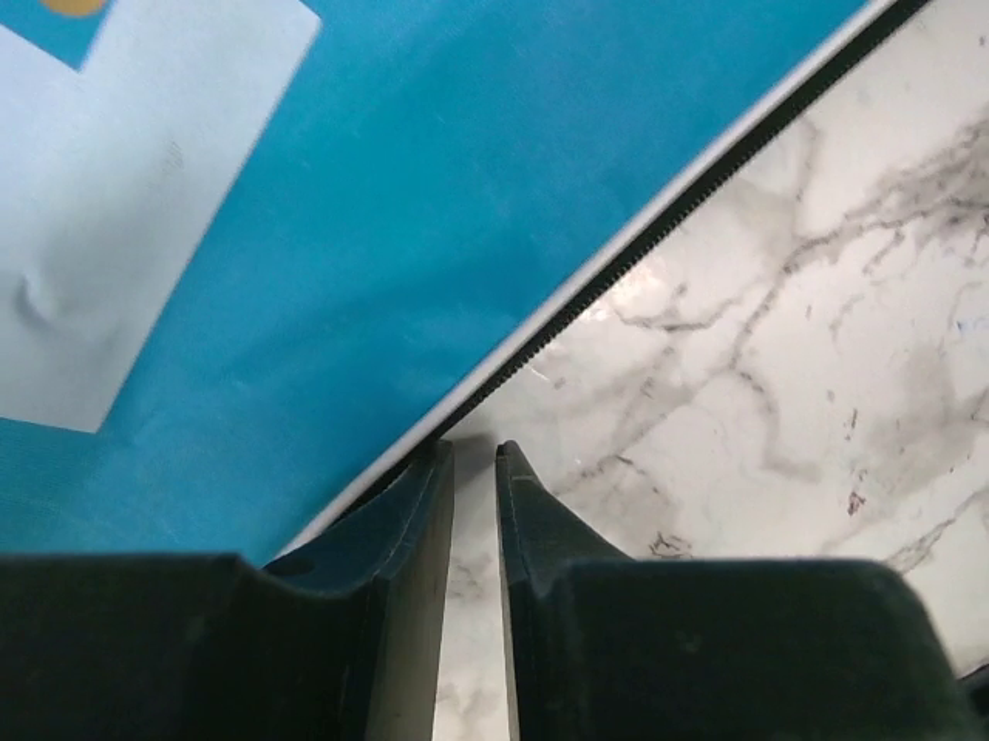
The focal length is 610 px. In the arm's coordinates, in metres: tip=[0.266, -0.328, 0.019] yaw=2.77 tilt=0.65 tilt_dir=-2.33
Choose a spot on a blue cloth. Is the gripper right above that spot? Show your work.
Blue cloth: pixel (455, 150)
Where the gripper would land: (467, 446)
Error right in the image ≈ -0.003 m
Error up in the image ≈ 0.069 m
Image right, in the arm's axes = (cos(yaw), sin(yaw)) = (cos(2.77), sin(2.77)) = (-0.932, 0.363)
Image up, in the arm's axes = (-sin(yaw), cos(yaw)) = (-0.363, -0.932)
Move = error right · image right + error up · image up = -0.003 · (-0.932, 0.363) + 0.069 · (-0.363, -0.932) = (-0.022, -0.065) m
Target = tip + move = (0.266, -0.328) + (-0.022, -0.065) = (0.244, -0.393) m
Length of the move = √((-0.022)² + (-0.065)²) = 0.069 m
Lined up (within 0.02 m)? 0.069 ≥ 0.02, so no
